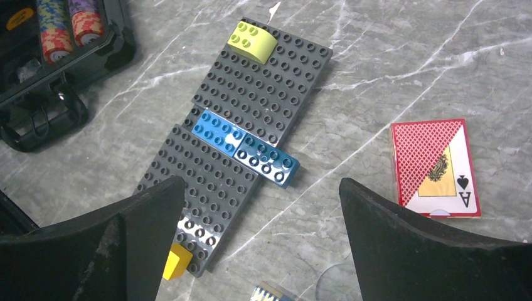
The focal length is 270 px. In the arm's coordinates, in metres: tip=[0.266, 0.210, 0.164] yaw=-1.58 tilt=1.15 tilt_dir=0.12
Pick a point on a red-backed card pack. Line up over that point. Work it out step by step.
Red-backed card pack: pixel (435, 175)
Going straight down, the gripper lands at: (305, 202)
Error right in the image ≈ 0.123 m
Error up in the image ≈ 0.021 m
Image right, in the arm's axes = (cos(yaw), sin(yaw)) = (cos(-1.58), sin(-1.58)) = (-0.009, -1.000)
Image up, in the arm's axes = (-sin(yaw), cos(yaw)) = (1.000, -0.009)
Move = error right · image right + error up · image up = 0.123 · (-0.009, -1.000) + 0.021 · (1.000, -0.009) = (0.020, -0.123) m
Goal = tip + move = (0.266, 0.210) + (0.020, -0.123) = (0.286, 0.087) m
Length of the move = √(0.020² + (-0.123)²) = 0.125 m
Already lined up (within 0.02 m)? 0.125 ≥ 0.02, so no
